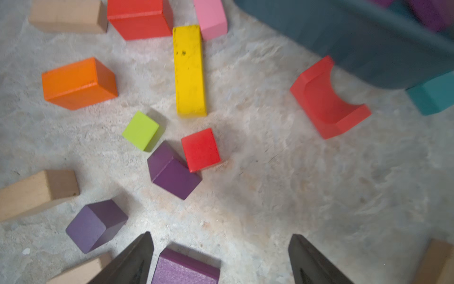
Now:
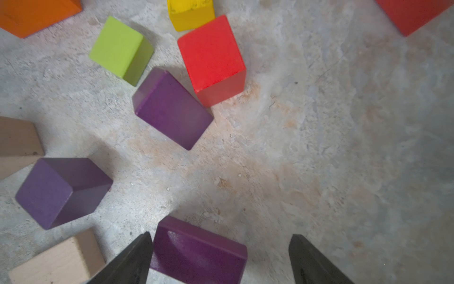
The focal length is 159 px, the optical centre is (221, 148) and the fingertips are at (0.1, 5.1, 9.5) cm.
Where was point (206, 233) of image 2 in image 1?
[191, 260]
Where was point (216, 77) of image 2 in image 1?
[203, 164]
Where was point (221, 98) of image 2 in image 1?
[207, 167]
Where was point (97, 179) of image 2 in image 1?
[119, 217]
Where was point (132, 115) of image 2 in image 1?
[146, 171]
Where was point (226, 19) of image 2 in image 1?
[210, 131]
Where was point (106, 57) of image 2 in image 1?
[133, 137]
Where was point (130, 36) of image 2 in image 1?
[150, 126]
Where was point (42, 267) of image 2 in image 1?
[73, 280]
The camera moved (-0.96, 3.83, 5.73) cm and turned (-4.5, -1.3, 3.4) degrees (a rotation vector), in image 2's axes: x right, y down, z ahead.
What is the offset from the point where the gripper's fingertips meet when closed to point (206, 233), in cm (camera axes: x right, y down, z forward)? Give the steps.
In image 1: (191, 260)
Lens distortion: small, but non-square pixels can throw off triangulation
Depth ≈ 10.4 cm
Right of the camera ≈ -1.0 cm
Down from the camera ≈ 5.2 cm
Offset = (right, down, depth) - fingertips = (-1.0, 5.2, 10.4) - (0.1, 5.1, 9.5) = (-1.1, 0.1, 0.9) cm
If I closed now, would that point be between the fingertips? maybe
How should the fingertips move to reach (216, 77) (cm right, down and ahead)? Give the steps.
In image 1: (203, 164)
Lens distortion: small
Without the rotation = (203, 164) rotated by (4.5, 1.3, -3.4) degrees = (207, 152)
Disparity in y = 152 - 77 = 75 px
Pixels from centre = 152 - 148 = 4 px
Depth = (focal length * move down - pixels from centre * move ahead) / disparity = (159 * 3.83 - 4 * 5.73) / 75 = (608.97 - 22.92) / 75 = 586.05 / 75 = 7.8 cm
Right of the camera ≈ -0.2 cm
Down from the camera ≈ -3.2 cm
Offset = (right, down, depth) - fingertips = (-0.2, -3.2, 7.8) - (0.1, 5.1, 9.5) = (-0.3, -8.3, -1.7) cm
If I closed now, would that point be between the fingertips? no
